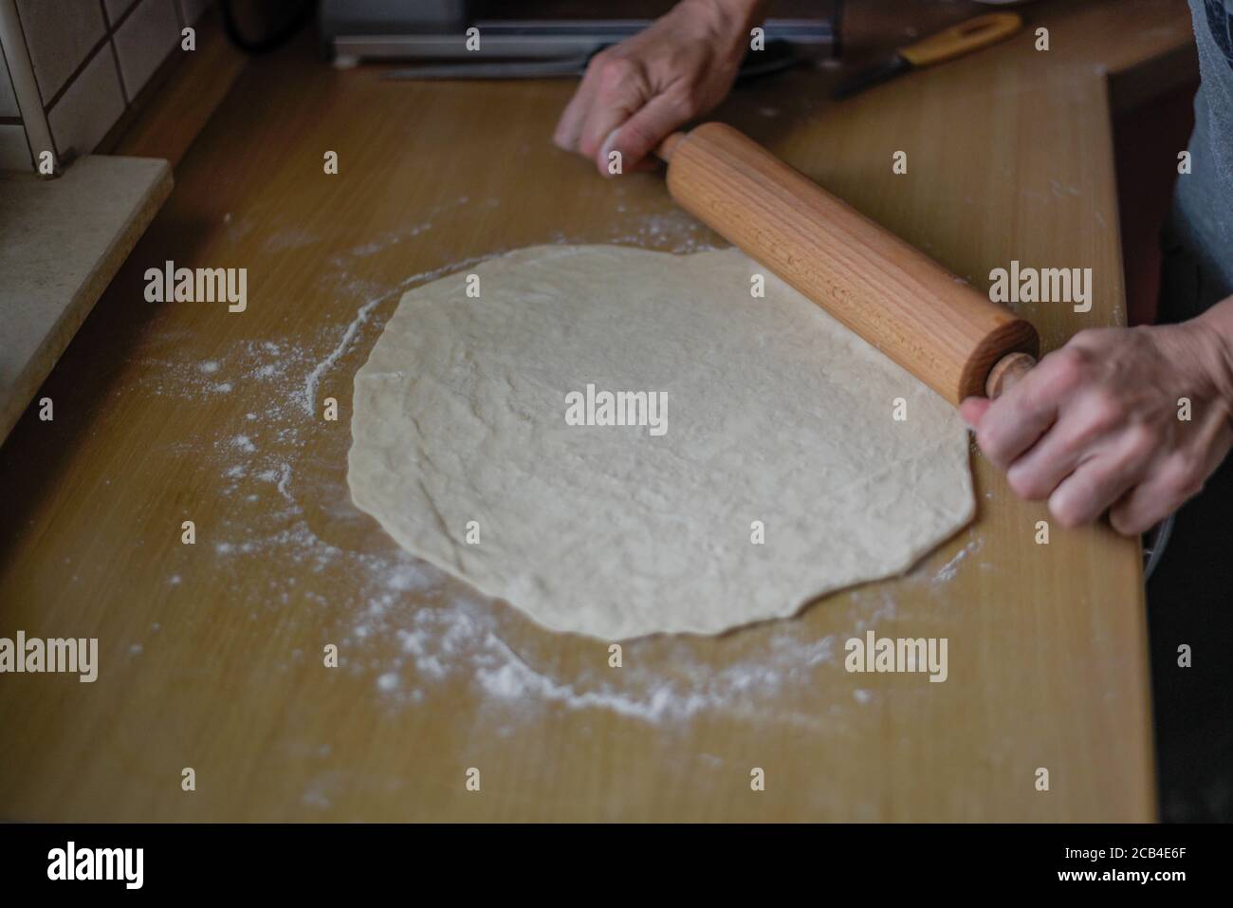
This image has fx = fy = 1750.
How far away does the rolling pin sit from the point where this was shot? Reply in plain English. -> As far as I can tell, the rolling pin is 1037mm from the camera.
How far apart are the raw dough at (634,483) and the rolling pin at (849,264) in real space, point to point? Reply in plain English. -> The distance of the raw dough at (634,483) from the rolling pin at (849,264) is about 194mm.
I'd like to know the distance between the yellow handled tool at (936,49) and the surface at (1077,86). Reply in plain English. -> The yellow handled tool at (936,49) and the surface at (1077,86) are 108mm apart.
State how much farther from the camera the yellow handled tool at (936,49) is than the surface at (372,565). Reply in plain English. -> Relative to the surface at (372,565), the yellow handled tool at (936,49) is further back by 379mm.
